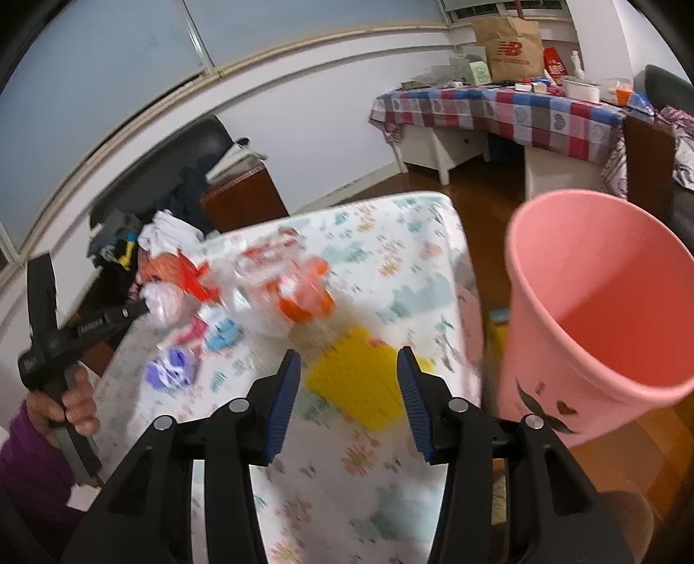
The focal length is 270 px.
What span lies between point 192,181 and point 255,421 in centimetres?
90.2

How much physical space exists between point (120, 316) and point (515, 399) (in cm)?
41.4

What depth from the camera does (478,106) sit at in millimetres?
790

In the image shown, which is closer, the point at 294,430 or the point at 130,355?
the point at 294,430

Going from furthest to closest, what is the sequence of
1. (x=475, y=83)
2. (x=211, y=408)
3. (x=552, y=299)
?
(x=475, y=83) > (x=552, y=299) > (x=211, y=408)

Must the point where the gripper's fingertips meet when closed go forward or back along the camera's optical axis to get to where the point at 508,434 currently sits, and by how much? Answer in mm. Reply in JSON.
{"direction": "back", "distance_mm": 66}

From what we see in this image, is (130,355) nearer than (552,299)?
No

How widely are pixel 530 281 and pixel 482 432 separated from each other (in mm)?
224

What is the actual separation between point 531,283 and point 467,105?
3.276 ft

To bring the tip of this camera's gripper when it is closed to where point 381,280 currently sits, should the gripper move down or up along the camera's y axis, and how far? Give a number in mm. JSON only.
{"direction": "up", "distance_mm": 42}

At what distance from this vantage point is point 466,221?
1.057 m

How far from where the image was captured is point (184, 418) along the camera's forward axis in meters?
0.202

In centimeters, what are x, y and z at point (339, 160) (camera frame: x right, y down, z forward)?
(-5.1, -72.6, 142.6)

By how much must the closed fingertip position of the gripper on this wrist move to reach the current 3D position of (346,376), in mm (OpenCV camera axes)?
(-2, 26, 47)

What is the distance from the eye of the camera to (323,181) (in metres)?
1.458

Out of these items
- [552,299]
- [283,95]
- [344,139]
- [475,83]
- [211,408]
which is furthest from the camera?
[344,139]

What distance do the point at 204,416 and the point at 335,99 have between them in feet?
5.006

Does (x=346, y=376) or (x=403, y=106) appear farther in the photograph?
(x=403, y=106)

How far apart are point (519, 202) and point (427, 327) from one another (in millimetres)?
1193

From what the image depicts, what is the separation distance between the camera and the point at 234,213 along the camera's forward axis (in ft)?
1.943

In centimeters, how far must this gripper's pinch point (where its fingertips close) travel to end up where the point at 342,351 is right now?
6.5

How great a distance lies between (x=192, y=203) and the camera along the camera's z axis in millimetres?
710

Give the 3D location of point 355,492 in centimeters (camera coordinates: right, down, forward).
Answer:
(0.4, 12.3, 12.5)

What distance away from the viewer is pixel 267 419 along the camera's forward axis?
0.240 ft

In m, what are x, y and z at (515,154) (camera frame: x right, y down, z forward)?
(1.026, -0.808, 1.263)

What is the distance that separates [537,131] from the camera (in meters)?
0.629

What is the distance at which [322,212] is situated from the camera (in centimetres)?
36.8
